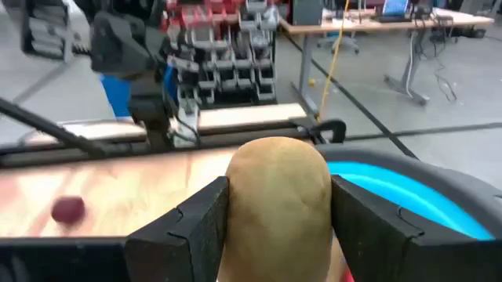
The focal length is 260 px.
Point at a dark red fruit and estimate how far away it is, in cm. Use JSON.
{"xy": [68, 208], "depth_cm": 42.3}
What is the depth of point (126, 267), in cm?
3.7
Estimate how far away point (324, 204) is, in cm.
9.5
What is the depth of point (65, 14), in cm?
24.6
